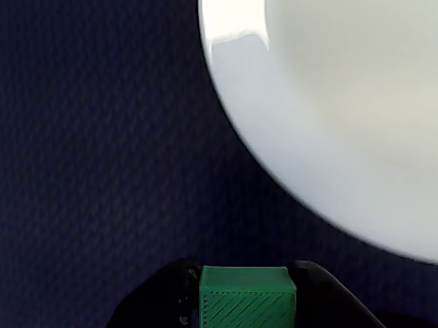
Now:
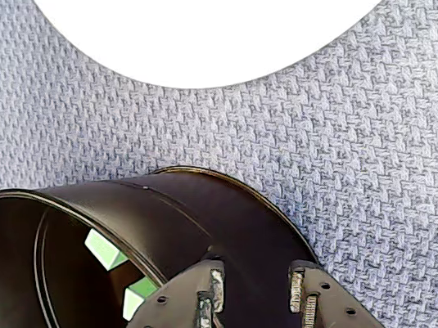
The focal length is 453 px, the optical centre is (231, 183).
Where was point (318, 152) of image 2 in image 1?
out of view
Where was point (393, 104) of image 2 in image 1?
out of view
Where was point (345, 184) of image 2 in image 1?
out of view
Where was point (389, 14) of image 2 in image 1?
out of view
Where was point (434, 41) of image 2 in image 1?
out of view
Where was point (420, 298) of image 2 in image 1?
out of view
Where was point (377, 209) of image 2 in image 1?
out of view
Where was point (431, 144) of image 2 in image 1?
out of view
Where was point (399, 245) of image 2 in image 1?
out of view
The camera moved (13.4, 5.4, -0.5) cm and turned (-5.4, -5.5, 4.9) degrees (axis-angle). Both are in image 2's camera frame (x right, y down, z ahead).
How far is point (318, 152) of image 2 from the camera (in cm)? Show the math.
Match in image 1: out of view, so can't triangulate
Depth by eye ≈ 19.5 cm
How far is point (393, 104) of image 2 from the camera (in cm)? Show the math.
Match in image 1: out of view, so can't triangulate
Depth by eye ≈ 17.0 cm
